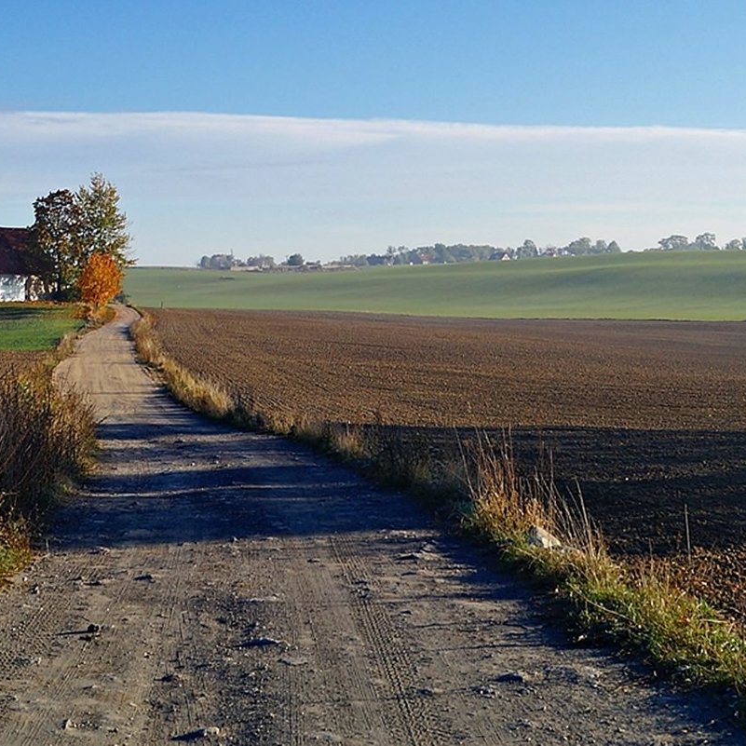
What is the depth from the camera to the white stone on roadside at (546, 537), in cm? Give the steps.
Edge pixels: (528, 531), (561, 547)
Actual size across the line of sight ~ 35.3 cm
Apparent size = sqrt((561 - 528)**2 + (547 - 531)**2) = 37 px
Focal length ~ 1140 px
Distance from the camera = focal length * actual size / apparent size = 1140 * 35.3 / 37 = 1087.6 cm
